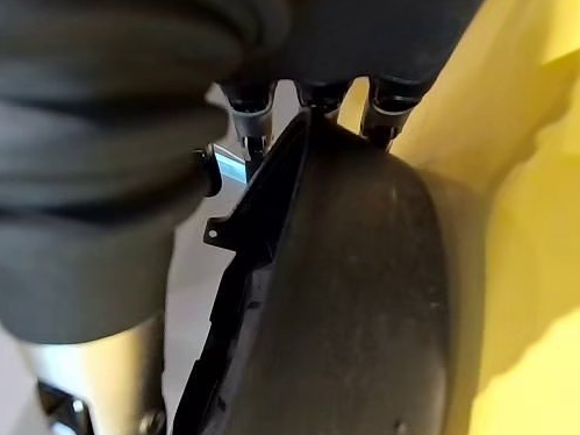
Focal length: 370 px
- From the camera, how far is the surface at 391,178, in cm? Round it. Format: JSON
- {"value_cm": 12}
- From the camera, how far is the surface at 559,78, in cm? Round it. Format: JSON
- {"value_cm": 14}
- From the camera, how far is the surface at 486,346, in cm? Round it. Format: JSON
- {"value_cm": 11}
